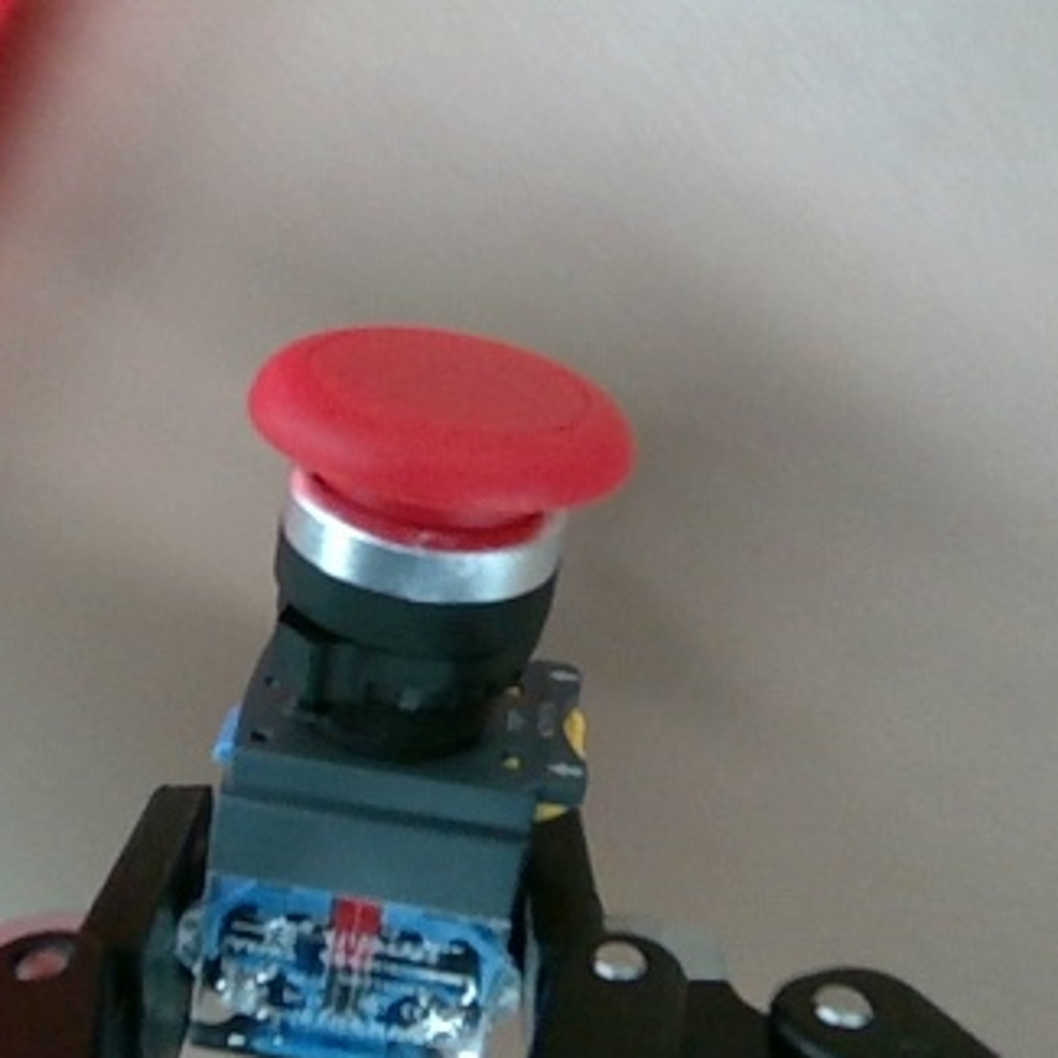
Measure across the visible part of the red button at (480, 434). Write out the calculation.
Actual span ≈ 4.2 cm
Endpoints: (253, 406), (631, 453)
Apparent span = √((631 − 253)² + (453 − 406)²) = 381 px
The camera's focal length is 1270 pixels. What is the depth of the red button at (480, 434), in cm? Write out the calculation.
Distance = focal length × actual span / apparent span = 1270 × 4.2 / 381 = 14.0 cm
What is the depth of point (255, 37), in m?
0.234
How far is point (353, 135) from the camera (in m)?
0.236
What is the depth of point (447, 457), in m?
0.125
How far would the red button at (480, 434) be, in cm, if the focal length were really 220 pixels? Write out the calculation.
Distance = focal length × actual span / apparent span = 220 × 4.2 / 381 = 2.4 cm
